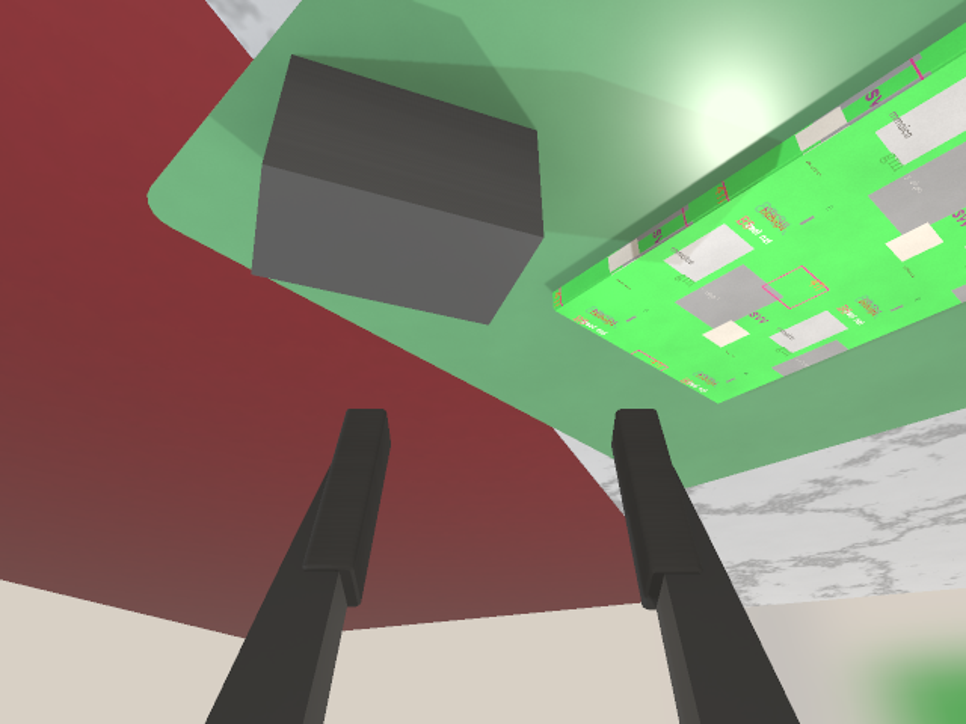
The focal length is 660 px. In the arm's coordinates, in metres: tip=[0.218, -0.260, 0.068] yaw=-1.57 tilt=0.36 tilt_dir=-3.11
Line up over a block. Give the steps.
Block: pixel (396, 196)
Where the gripper would land: (495, 50)
Error right in the picture ≈ -0.032 m
Error up in the picture ≈ -0.015 m
Picture right, in the arm's axes = (cos(yaw), sin(yaw)) = (cos(-1.57), sin(-1.57)) = (0.001, -1.000)
Picture up, in the arm's axes = (-sin(yaw), cos(yaw)) = (1.000, 0.001)
Move = error right * picture right + error up * picture up = -0.032 * (0.001, -1.000) + (-0.015) * (1.000, 0.001) = (-0.015, 0.032) m
New position = tip + move = (0.218, -0.260) + (-0.015, 0.032) = (0.203, -0.228) m
Length of the move = sqrt((-0.015)^2 + 0.032^2) = 0.035 m
Already lined up (within 0.02 m)? 0.035 >= 0.02, so no
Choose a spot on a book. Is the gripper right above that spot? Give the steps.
Book: pixel (802, 242)
Where the gripper would land: (495, 50)
Error right in the picture ≈ 0.134 m
Error up in the picture ≈ -0.087 m
Picture right, in the arm's axes = (cos(yaw), sin(yaw)) = (cos(-1.57), sin(-1.57)) = (0.001, -1.000)
Picture up, in the arm's axes = (-sin(yaw), cos(yaw)) = (1.000, 0.001)
Move = error right * picture right + error up * picture up = 0.134 * (0.001, -1.000) + (-0.087) * (1.000, 0.001) = (-0.087, -0.134) m
New position = tip + move = (0.218, -0.260) + (-0.087, -0.134) = (0.131, -0.394) m
Length of the move = sqrt((-0.087)^2 + (-0.134)^2) = 0.160 m
Lined up (within 0.02 m)? 0.160 >= 0.02, so no
